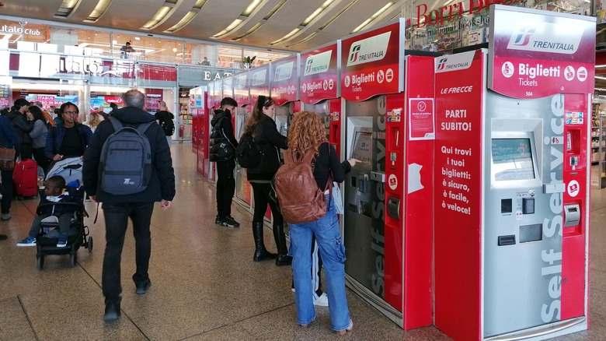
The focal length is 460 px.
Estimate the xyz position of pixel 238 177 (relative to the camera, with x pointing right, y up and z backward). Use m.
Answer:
(-1.02, -0.11, -7.30)

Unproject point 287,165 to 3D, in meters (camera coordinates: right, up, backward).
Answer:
(-0.10, 0.03, -2.83)

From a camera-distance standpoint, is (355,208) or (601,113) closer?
(355,208)

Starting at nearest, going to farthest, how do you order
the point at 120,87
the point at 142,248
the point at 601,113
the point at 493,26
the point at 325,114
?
the point at 493,26, the point at 142,248, the point at 325,114, the point at 601,113, the point at 120,87

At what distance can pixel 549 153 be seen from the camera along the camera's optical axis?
9.11 ft

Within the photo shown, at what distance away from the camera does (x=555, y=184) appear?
2.79 m

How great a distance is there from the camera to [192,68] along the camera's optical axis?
21.6 m

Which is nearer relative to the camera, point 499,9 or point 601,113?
point 499,9

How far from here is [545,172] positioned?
9.11 feet

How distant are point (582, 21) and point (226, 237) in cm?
383

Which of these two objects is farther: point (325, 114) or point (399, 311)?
point (325, 114)

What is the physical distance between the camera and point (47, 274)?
3.94 m

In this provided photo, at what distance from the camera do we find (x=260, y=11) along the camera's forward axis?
23062mm

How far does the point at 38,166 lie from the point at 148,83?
11963 mm

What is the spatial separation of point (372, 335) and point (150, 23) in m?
23.8

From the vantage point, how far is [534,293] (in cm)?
282

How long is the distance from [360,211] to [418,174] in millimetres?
722

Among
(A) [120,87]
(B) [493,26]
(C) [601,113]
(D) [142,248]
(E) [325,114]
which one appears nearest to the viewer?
(B) [493,26]

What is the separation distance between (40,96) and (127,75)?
333cm

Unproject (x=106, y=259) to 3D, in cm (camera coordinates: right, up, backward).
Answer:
(-132, -60, -308)

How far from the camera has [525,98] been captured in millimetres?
2652

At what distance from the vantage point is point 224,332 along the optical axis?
289 centimetres

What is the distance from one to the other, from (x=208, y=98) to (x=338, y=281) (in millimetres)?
7554
